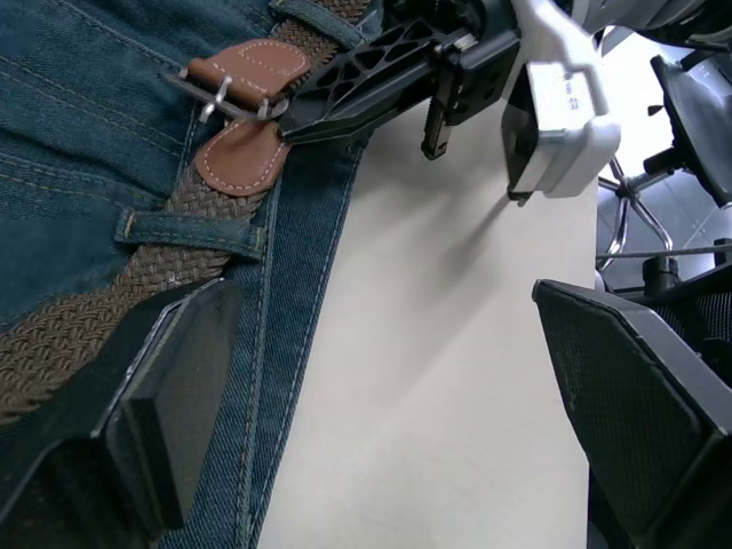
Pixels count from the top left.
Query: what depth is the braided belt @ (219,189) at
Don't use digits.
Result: seventeen centimetres
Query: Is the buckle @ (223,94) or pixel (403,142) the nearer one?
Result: the buckle @ (223,94)
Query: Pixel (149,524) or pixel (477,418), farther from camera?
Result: pixel (477,418)
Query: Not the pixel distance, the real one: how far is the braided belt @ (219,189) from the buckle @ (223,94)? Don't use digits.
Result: four centimetres
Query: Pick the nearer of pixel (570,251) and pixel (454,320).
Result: pixel (454,320)
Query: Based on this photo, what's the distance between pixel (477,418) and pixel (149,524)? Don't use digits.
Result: seventeen centimetres
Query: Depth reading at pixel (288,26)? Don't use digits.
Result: twenty-two centimetres
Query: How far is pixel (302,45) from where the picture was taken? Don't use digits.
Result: twenty-one centimetres
